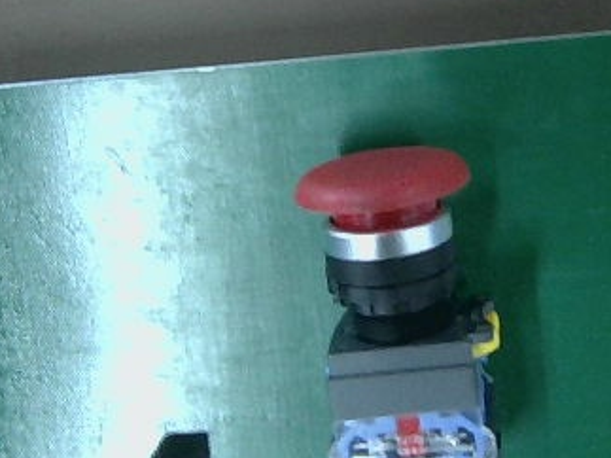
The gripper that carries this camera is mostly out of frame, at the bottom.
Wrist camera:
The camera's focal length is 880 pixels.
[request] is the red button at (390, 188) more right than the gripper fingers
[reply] No.
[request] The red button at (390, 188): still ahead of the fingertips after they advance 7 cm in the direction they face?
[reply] No.
